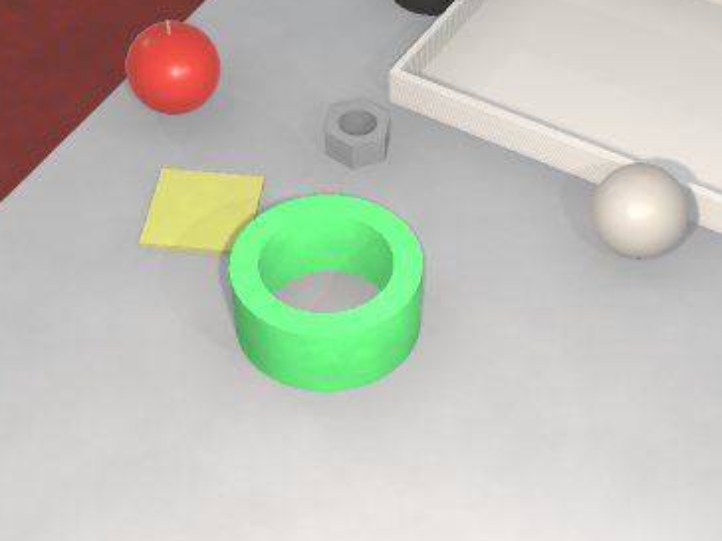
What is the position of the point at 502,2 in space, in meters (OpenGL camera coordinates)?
(0.099, 0.187, -1.117)

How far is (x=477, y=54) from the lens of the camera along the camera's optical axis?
3.541 feet

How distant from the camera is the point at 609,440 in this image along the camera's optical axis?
33.88 inches

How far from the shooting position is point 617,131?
1.02 meters

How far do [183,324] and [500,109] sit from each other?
0.812ft

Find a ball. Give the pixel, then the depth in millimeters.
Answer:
[639, 211], 912 millimeters

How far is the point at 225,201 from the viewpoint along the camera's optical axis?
0.98 meters

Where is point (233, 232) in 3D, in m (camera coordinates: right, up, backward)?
(-0.078, 0.023, -0.966)

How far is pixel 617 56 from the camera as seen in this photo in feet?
3.53

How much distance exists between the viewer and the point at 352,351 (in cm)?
86.3

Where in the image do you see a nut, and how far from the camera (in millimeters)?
(363,143), 995 millimeters

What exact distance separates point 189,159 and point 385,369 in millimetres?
217

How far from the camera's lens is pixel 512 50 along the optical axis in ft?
3.55

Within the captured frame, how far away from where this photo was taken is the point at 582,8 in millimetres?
1112

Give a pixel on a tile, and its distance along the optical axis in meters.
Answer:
(201, 211), 0.979 meters
